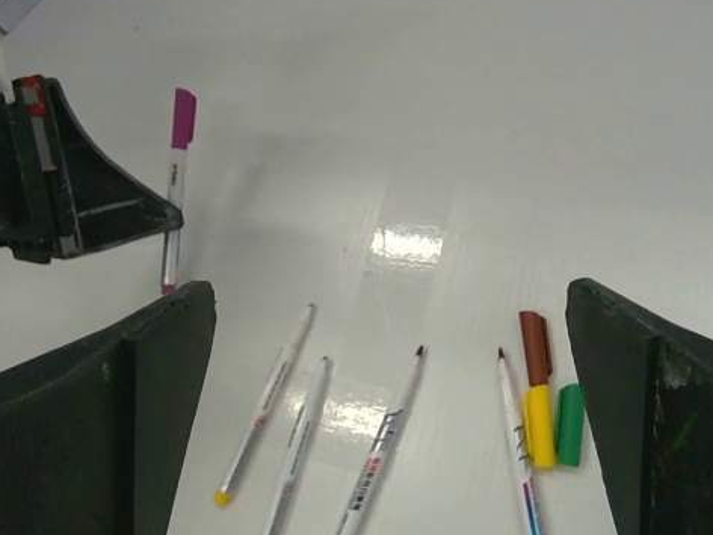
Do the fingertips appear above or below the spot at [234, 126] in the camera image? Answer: Below
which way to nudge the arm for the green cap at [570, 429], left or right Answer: Right
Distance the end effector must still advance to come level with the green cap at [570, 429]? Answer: Around 2.9 centimeters
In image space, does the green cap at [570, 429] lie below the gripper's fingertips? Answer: Yes
